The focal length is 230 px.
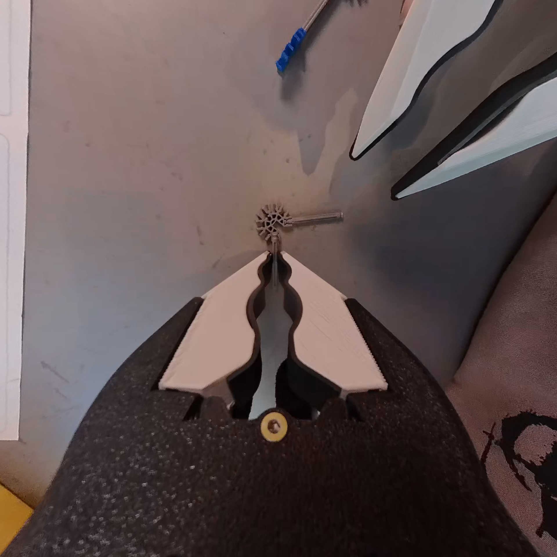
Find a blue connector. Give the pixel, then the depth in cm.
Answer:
[290, 49], 11.0 cm

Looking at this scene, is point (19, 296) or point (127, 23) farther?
point (19, 296)

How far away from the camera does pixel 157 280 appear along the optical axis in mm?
143

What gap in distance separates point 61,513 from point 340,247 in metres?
0.162

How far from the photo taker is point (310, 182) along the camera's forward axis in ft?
0.479

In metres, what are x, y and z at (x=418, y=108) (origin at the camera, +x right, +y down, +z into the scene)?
(0.088, -0.106, 0.146)

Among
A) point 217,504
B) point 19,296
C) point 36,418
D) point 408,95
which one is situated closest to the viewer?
point 217,504

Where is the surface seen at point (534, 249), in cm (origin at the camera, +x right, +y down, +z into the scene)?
(21.1, -2.4, 19.3)

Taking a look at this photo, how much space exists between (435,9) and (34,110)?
0.161 meters

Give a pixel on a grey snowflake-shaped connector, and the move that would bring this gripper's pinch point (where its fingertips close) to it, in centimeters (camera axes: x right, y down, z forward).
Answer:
[270,222], offset (-0.5, -2.0, -0.7)

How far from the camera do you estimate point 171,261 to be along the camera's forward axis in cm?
14.1

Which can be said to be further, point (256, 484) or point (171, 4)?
point (171, 4)

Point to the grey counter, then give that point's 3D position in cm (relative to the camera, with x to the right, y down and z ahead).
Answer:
[135, 180], at (-7.5, -5.2, 12.4)

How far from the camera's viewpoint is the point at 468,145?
0.088 m

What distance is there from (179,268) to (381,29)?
0.176 m

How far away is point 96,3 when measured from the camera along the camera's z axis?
0.325 feet

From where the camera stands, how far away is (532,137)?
8.0cm

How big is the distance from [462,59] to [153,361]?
23.0 cm

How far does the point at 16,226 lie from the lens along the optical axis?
0.118 m

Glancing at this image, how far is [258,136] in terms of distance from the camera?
0.131 meters
